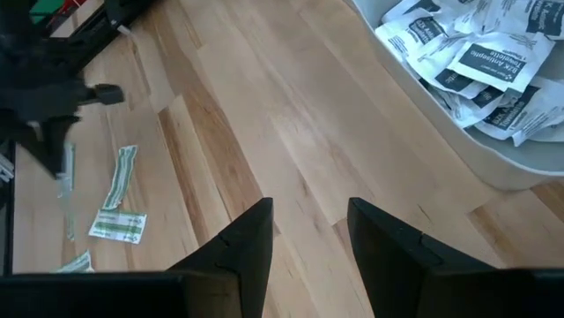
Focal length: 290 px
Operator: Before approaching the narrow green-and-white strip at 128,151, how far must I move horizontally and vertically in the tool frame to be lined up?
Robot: left 22.7 cm / down 7.1 cm
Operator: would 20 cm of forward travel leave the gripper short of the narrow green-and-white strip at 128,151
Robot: yes
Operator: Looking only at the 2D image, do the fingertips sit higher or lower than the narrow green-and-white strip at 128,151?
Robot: lower
